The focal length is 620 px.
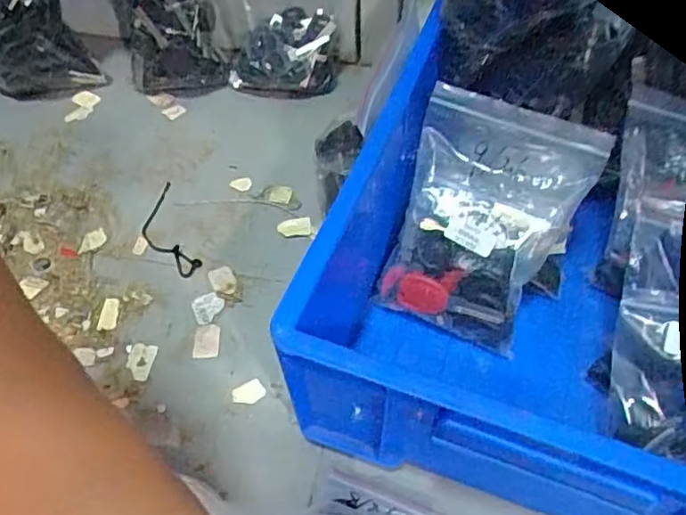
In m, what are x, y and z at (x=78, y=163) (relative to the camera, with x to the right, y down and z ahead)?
(-0.258, -0.092, 0.604)

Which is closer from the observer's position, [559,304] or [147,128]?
[559,304]

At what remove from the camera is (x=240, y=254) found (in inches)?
20.65

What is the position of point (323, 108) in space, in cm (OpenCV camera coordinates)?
(-1.9, -14.8, 61.2)

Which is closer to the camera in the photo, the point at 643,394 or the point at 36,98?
the point at 643,394

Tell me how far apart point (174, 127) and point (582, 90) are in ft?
1.249

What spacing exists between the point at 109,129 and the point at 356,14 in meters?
0.274

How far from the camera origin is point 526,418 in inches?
16.77

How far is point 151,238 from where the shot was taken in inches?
21.27

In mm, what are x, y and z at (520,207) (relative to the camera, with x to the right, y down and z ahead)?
(126, -36, 436)

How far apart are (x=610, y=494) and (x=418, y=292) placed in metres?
0.181

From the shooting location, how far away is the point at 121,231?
0.547 metres

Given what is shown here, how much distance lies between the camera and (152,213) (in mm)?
555

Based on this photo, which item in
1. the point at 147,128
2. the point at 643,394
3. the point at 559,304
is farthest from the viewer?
the point at 147,128

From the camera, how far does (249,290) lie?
1.655 ft

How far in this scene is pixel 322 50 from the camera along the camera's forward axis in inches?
24.18

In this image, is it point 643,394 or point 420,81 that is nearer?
point 643,394

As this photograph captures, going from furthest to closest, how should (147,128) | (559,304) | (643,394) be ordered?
(147,128), (559,304), (643,394)

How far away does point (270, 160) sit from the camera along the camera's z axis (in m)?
0.586

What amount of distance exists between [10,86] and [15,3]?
0.319ft

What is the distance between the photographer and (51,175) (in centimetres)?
58.2

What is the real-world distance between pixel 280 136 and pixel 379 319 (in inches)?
9.02

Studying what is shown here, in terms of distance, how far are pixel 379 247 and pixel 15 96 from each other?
0.448 metres
